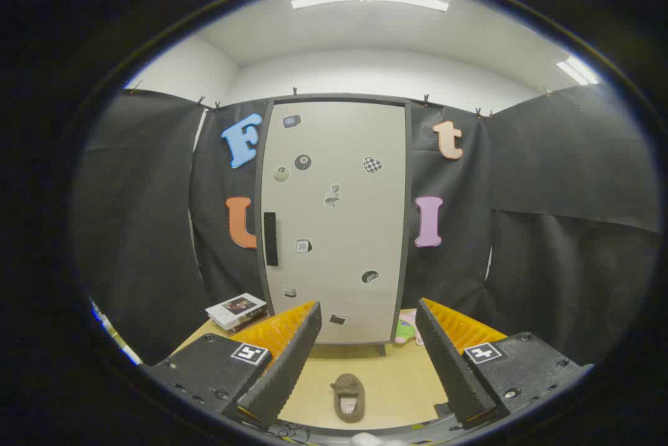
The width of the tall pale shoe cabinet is 34 cm.
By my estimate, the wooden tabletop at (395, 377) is 48 cm from the camera.
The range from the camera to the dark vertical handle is 44 cm.
